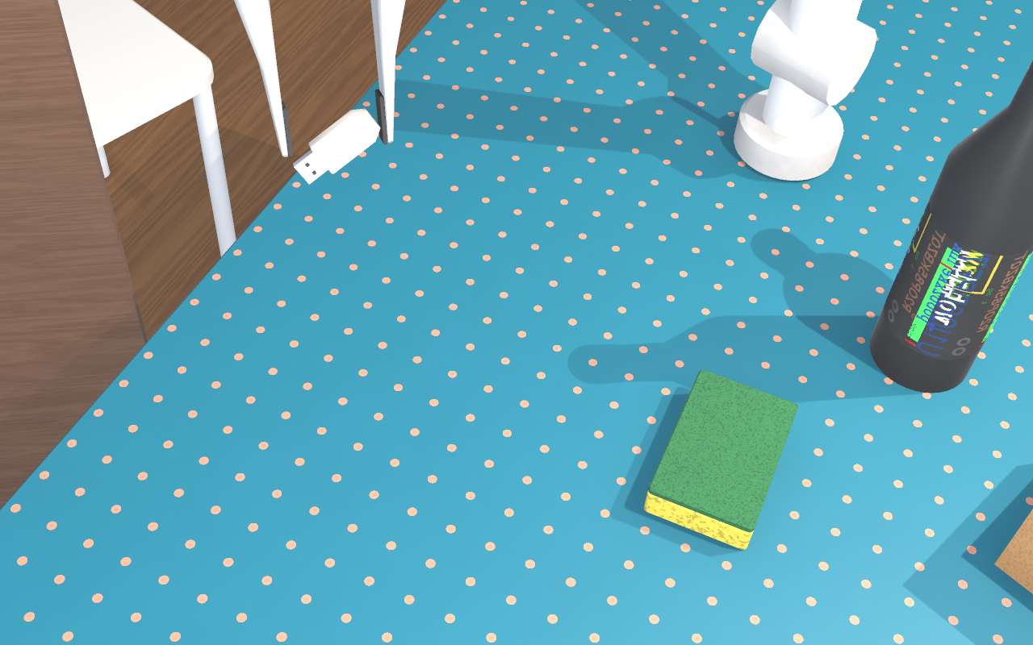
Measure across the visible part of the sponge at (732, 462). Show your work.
True size ~ 7.3 cm
Endpoints: (670, 439), (772, 477)
Apparent size = sqrt((772 - 670)**2 + (477 - 439)**2) = 109 px
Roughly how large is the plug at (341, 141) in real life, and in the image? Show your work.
True size ~ 4.4 cm
Endpoints: (300, 174), (373, 117)
Apparent size = sqrt((373 - 300)**2 + (174 - 117)**2) = 93 px
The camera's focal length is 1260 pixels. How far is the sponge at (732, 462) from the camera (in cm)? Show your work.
Distance = focal length * true size / apparent size = 1260 * 7.3 / 109 = 84.4 cm
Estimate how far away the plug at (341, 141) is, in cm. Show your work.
Distance = focal length * true size / apparent size = 1260 * 4.4 / 93 = 59.6 cm
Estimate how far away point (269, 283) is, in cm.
97.3
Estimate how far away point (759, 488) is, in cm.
84.2
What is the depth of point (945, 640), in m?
0.810
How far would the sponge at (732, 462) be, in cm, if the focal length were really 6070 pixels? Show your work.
Distance = focal length * true size / apparent size = 6070 * 7.3 / 109 = 406.5 cm
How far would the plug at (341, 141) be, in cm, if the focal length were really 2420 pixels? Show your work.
Distance = focal length * true size / apparent size = 2420 * 4.4 / 93 = 114.5 cm
